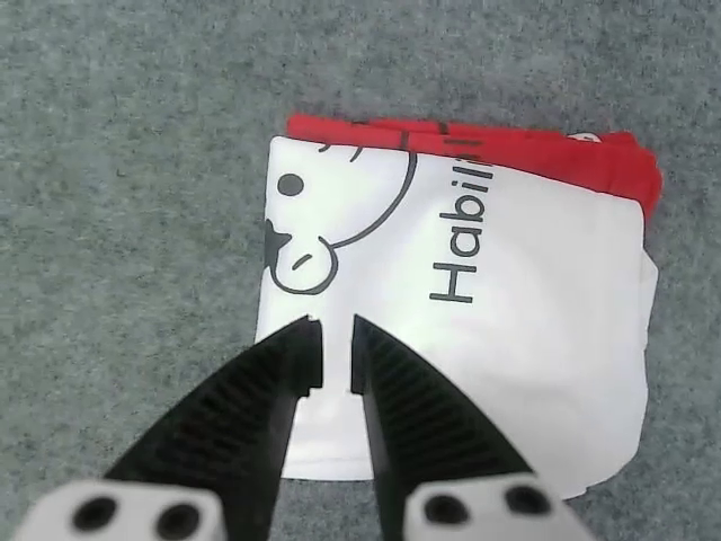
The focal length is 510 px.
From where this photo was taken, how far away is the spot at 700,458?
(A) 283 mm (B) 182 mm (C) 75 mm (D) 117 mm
(A) 283 mm
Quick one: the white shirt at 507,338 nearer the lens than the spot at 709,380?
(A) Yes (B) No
(A) Yes
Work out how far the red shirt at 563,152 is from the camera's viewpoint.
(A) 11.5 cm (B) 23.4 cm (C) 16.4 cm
(B) 23.4 cm
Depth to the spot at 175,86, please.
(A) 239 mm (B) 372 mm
(A) 239 mm
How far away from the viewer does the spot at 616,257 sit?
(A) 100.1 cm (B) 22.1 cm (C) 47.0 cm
(B) 22.1 cm
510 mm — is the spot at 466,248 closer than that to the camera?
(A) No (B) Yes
(B) Yes
